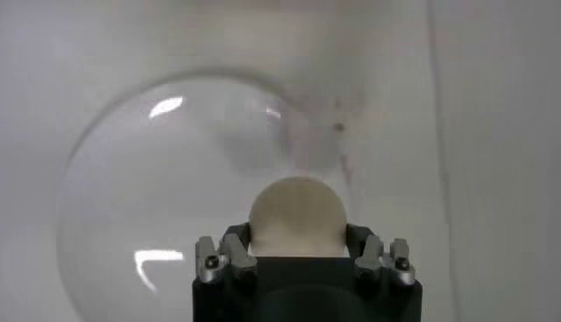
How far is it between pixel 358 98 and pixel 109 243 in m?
0.332

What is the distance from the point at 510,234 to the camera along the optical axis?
15.83 inches

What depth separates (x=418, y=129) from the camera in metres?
0.386

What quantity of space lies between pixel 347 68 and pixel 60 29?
0.327m

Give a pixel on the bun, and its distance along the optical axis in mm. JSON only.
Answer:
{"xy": [296, 214], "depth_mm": 222}

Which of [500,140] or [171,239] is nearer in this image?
[171,239]

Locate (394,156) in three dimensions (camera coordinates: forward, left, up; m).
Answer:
(0.378, -0.145, 0.011)

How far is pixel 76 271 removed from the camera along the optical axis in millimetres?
288

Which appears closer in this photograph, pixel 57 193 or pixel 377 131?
pixel 57 193

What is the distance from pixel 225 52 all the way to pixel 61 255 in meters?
0.273

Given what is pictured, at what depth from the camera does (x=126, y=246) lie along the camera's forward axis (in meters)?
0.306

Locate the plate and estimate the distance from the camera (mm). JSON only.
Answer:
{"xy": [131, 201], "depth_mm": 310}

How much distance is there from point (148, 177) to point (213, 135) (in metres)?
0.083

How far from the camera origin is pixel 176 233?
31.8 centimetres

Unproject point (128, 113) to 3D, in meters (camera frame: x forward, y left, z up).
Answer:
(0.302, 0.162, 0.053)

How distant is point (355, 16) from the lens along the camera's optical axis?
37.5 cm

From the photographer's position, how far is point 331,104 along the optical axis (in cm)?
36.3

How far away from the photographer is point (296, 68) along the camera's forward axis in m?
0.356
